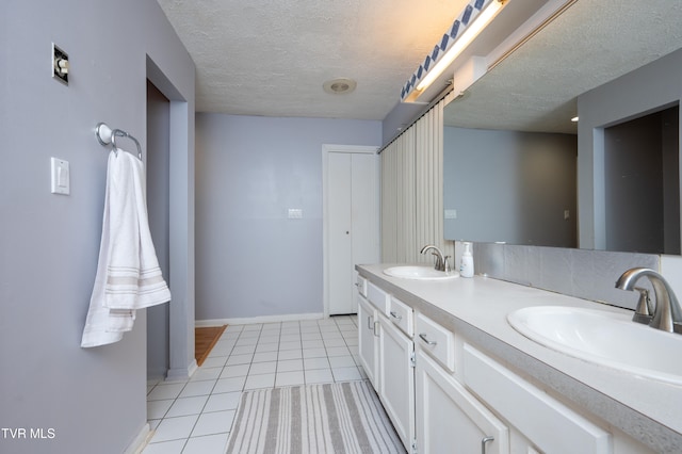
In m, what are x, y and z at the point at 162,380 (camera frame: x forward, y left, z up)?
(2.02, 1.25, -1.08)

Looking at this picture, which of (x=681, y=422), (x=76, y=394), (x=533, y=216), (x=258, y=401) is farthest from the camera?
(x=258, y=401)

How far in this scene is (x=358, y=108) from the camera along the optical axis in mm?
3086

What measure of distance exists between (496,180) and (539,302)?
2.27 feet

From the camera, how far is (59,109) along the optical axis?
0.93 meters

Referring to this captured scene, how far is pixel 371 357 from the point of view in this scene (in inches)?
68.0

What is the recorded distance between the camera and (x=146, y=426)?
1454 millimetres

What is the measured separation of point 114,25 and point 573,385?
1897 mm

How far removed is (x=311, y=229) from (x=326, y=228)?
0.18m

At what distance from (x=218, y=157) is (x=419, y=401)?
302cm

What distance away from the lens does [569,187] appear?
3.45ft

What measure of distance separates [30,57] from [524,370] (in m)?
1.50

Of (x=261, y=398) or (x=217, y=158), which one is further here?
(x=217, y=158)

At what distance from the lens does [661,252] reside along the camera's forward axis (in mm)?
785

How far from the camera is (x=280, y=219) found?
131 inches

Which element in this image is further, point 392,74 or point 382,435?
point 392,74

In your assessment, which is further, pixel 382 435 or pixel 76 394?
pixel 382 435

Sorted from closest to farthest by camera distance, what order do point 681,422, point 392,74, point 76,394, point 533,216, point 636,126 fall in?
point 681,422, point 636,126, point 76,394, point 533,216, point 392,74

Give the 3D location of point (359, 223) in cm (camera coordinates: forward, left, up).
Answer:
(351, -23, 5)

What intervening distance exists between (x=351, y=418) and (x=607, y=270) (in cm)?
139

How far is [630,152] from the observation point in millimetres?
844

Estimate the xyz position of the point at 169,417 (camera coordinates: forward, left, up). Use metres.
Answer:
(1.62, 0.96, -1.07)

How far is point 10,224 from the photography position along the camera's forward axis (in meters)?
0.77
